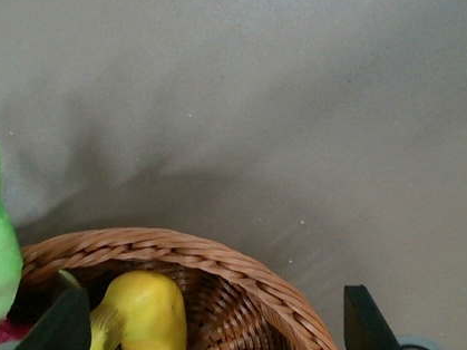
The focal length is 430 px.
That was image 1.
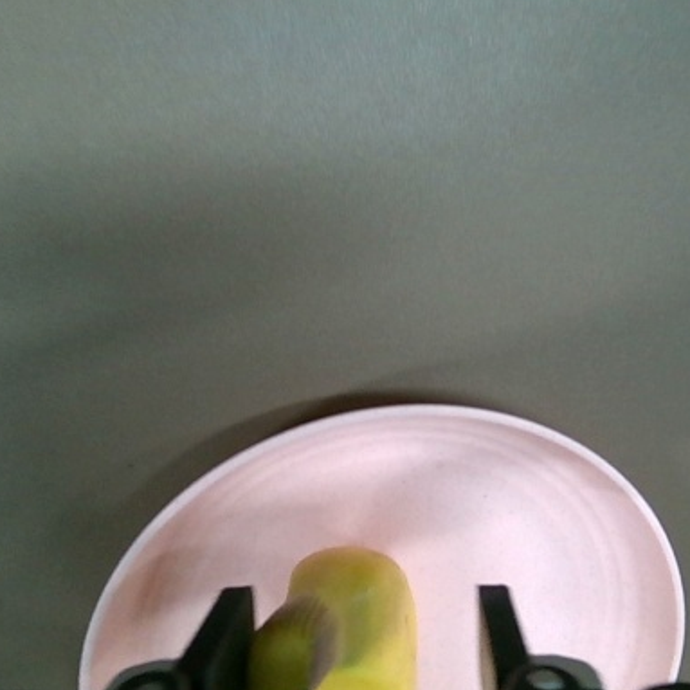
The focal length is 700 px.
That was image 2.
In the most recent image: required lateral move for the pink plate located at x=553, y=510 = right
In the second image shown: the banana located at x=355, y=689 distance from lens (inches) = 7
